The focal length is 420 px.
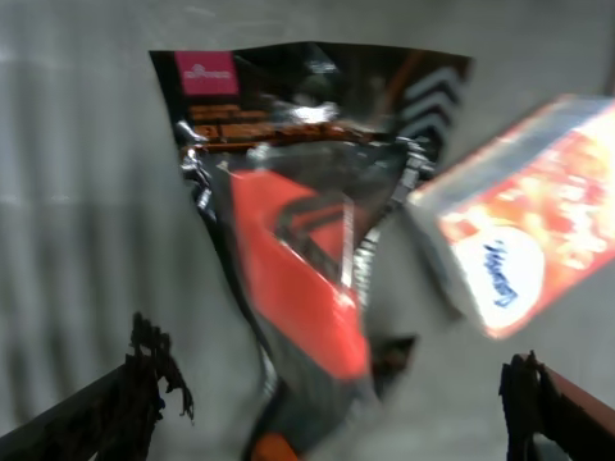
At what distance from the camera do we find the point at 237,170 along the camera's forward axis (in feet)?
0.407

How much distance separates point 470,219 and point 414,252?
35 mm

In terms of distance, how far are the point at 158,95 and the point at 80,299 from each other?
0.068m

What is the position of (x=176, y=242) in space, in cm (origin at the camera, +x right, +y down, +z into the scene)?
(-4.2, 0.4, 13.5)

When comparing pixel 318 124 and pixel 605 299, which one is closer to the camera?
pixel 318 124

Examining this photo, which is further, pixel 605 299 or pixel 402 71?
pixel 605 299

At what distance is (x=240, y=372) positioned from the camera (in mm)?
152

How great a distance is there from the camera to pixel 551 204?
0.411 feet

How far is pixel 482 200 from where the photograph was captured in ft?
0.403

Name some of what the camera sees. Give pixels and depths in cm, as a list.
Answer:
- pink label [206,73]: 12.3 cm
- red-and-white carton [538,218]: 12.6 cm

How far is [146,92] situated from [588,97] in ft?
0.479

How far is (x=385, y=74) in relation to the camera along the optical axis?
0.435 ft

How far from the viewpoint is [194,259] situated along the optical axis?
5.43 inches

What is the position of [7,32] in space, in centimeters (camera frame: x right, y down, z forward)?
(-7.8, -5.1, 11.2)

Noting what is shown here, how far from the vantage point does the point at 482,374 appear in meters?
0.178

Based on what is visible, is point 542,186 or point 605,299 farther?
point 605,299

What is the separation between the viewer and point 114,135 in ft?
0.405

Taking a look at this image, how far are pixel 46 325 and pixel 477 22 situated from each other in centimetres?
17.0
